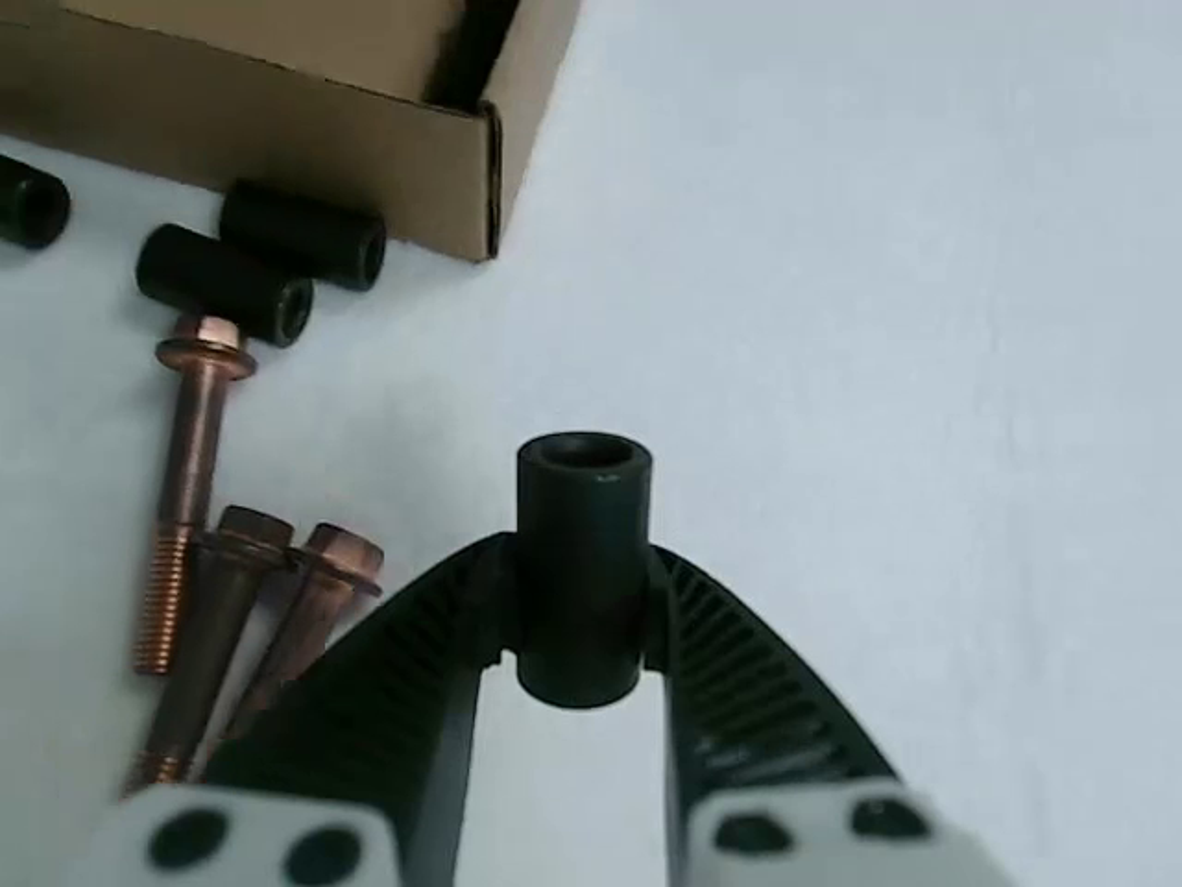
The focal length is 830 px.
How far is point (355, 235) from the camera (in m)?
0.192
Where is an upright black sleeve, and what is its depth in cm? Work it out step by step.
Position in the image: (586, 557)
Edges: (580, 709), (588, 433)
Apparent size = √((588 - 580)² + (709 - 433)²) = 276 px
True size ≈ 4.4 cm
Distance = focal length × true size / apparent size = 830 × 4.4 / 276 = 13.2 cm
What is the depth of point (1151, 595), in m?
0.205
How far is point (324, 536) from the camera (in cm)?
17.0
